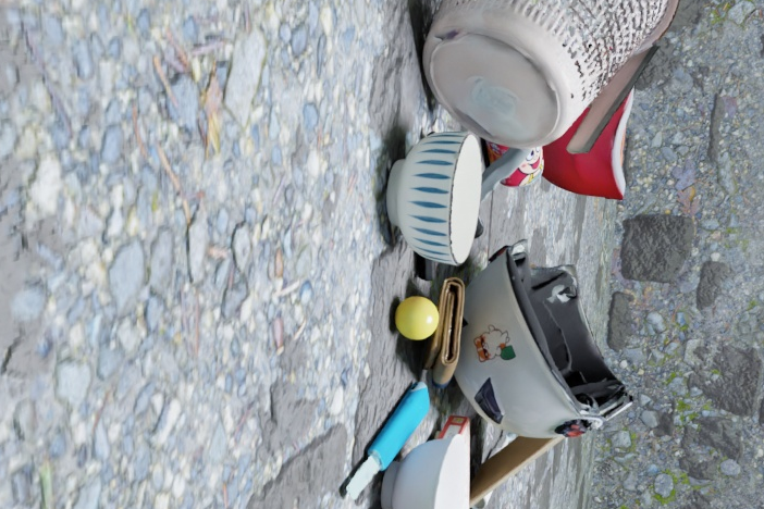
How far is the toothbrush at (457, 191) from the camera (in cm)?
103.2
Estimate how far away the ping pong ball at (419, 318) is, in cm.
92.2
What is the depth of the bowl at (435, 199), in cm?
87.7
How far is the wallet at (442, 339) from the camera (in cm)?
99.1
